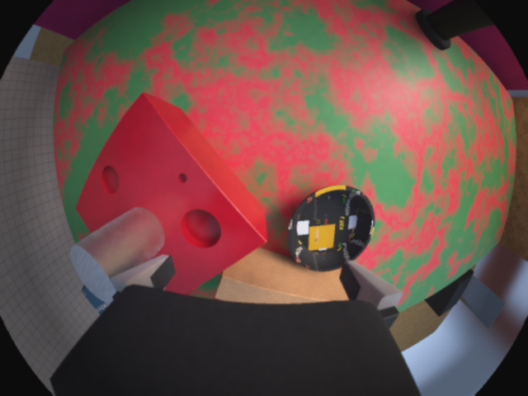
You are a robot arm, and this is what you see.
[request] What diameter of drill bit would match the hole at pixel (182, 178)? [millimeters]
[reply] 7 millimetres.
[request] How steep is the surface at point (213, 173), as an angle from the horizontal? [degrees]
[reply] 90°.
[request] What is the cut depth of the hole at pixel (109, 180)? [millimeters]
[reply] 4 millimetres.
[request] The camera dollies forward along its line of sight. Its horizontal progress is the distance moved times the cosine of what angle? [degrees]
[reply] 74°.
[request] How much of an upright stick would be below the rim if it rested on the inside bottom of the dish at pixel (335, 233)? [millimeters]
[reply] 21 millimetres.
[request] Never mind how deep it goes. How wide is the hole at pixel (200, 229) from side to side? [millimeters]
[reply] 33 millimetres.
